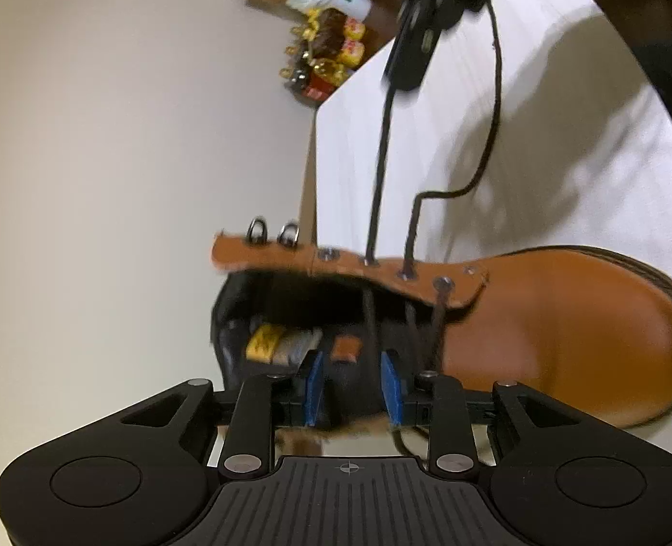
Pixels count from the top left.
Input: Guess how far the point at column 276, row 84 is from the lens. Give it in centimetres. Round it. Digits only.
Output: 159
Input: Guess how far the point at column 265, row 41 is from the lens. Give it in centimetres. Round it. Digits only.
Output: 155
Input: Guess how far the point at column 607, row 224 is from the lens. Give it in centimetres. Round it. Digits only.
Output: 18
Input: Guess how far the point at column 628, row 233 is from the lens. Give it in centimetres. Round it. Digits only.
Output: 16
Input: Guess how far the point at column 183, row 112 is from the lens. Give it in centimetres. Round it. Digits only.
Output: 135
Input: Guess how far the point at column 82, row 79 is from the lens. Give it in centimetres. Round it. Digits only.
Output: 107
